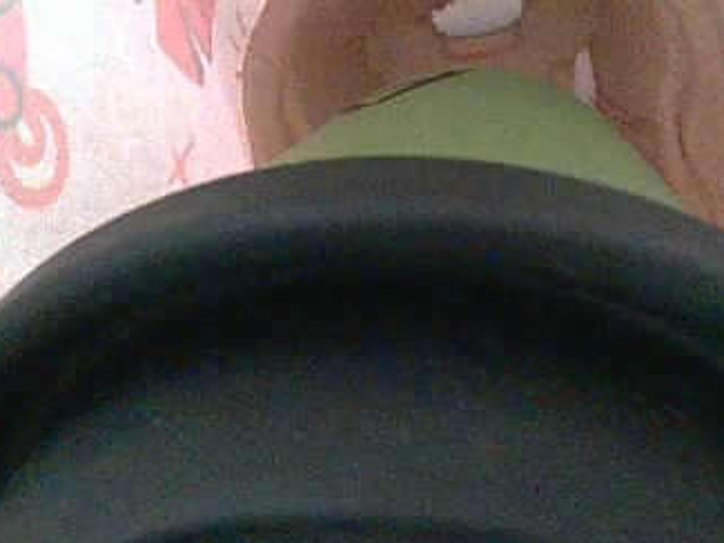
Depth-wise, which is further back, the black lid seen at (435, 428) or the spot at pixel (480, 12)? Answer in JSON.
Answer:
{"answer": "spot at pixel (480, 12)"}
